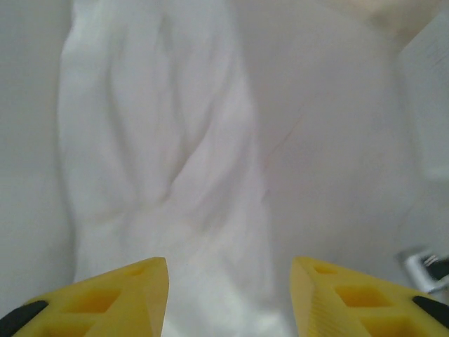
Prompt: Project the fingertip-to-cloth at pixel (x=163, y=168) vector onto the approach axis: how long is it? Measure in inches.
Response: 7.2 in

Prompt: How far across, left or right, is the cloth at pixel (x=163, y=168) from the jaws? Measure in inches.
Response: 2.6 in to the left

